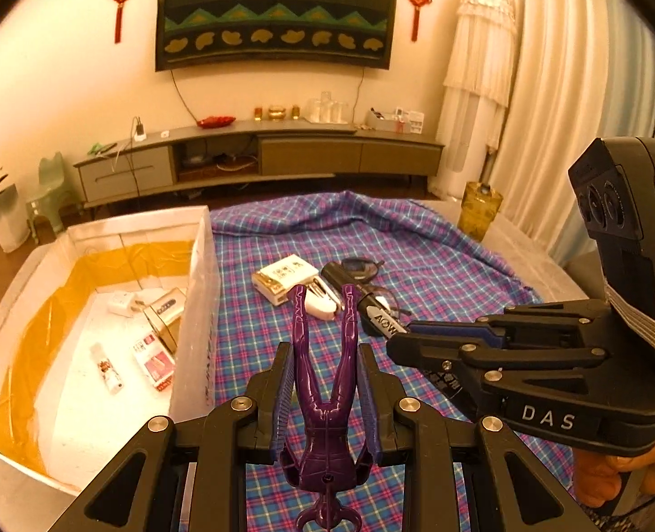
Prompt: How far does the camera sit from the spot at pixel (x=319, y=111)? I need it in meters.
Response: approximately 1.491m

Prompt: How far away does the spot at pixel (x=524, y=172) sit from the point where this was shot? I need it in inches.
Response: approximately 55.9in

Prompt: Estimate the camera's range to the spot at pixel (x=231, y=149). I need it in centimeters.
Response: approximately 151.4cm

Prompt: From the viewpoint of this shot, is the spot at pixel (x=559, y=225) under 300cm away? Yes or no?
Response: yes

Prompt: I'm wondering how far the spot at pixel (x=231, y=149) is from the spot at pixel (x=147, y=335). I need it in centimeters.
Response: approximately 151.9cm

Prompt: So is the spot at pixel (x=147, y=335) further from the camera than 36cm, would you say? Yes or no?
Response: no

